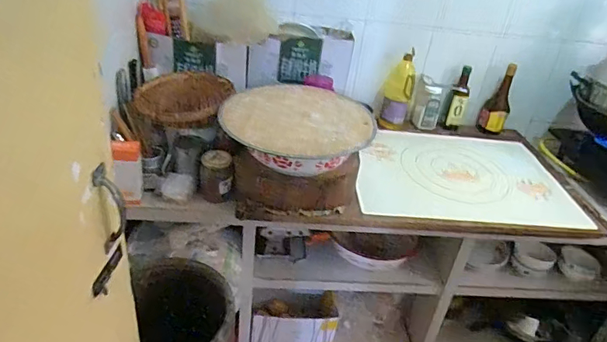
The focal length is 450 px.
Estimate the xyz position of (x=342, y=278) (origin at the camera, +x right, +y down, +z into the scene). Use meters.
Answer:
(0.146, 0.402, 1.687)

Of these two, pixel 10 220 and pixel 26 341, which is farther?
pixel 26 341

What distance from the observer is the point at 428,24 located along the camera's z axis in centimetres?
158.2

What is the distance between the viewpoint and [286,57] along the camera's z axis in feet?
4.861

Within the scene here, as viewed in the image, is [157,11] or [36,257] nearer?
[36,257]

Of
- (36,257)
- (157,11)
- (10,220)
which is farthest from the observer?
(157,11)

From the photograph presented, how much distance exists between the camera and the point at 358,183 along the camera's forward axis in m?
1.325

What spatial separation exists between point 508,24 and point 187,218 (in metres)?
1.313

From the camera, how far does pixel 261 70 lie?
1486mm

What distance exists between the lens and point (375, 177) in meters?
1.365

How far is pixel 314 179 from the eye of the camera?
3.781 feet

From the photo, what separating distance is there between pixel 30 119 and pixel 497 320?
1882 millimetres

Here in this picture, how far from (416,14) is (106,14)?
0.993 m

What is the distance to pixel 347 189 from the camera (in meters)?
1.219

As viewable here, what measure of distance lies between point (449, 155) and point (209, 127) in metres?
0.826

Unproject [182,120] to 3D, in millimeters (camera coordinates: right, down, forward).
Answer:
(-333, -137, 1238)

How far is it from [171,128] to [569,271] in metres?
1.510

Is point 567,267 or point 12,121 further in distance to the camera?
point 567,267

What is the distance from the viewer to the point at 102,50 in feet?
4.125

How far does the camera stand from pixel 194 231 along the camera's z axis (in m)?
1.360

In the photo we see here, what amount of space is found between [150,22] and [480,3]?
111.4 centimetres

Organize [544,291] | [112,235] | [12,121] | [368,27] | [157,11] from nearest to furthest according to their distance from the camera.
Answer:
[12,121], [112,235], [157,11], [368,27], [544,291]

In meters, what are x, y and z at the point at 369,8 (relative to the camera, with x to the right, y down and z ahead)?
(0.224, -0.548, 1.522)
